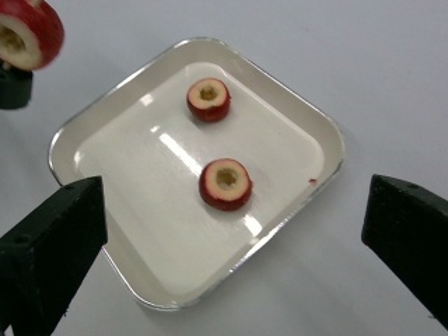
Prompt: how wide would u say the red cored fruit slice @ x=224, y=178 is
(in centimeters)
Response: 2.9 cm

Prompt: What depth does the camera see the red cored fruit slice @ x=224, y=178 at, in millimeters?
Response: 176 mm

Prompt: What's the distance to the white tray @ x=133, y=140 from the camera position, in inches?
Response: 8.5 in

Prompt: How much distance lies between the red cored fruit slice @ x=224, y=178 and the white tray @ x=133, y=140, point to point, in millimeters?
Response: 79 mm

